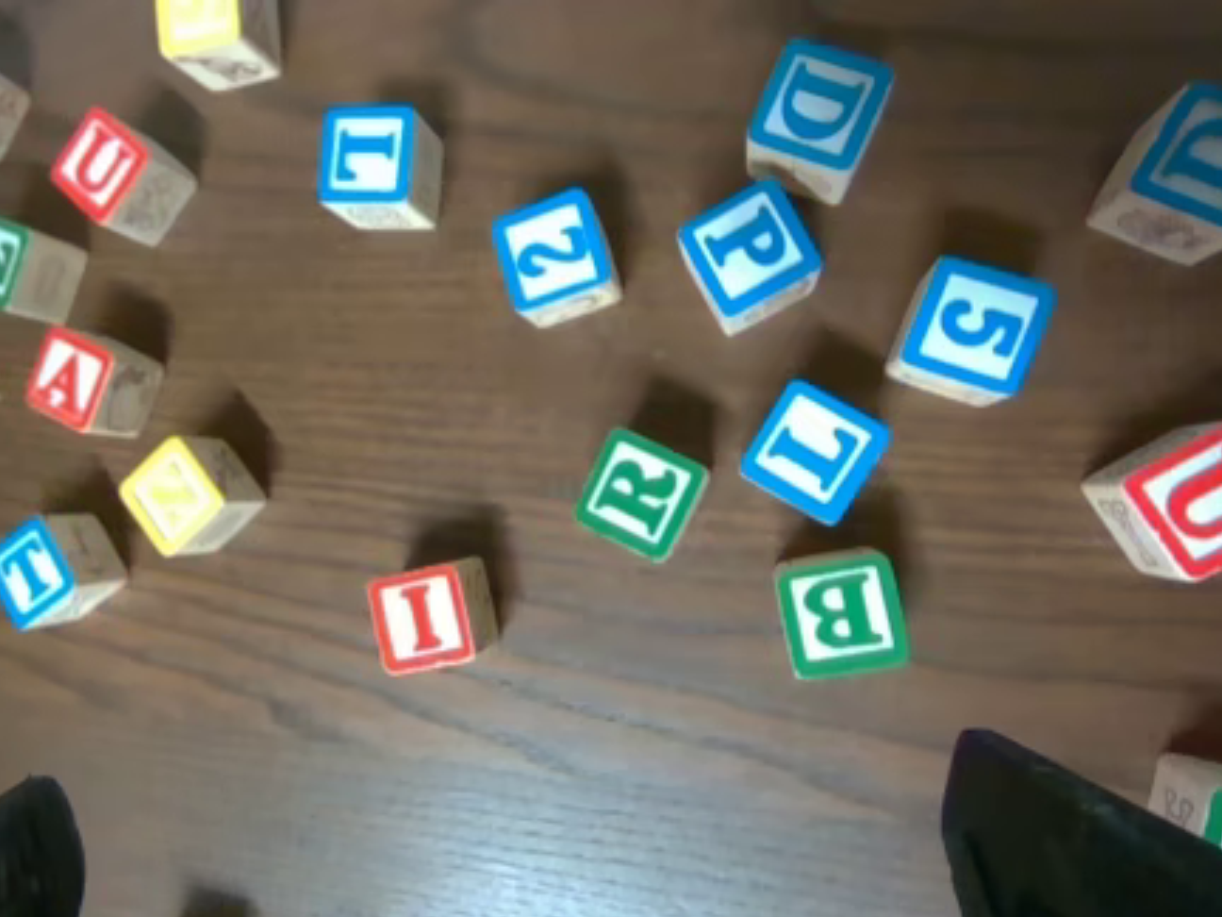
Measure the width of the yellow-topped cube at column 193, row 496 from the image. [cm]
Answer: approximately 3.9 cm
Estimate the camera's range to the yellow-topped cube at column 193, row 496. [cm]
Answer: approximately 30.3 cm
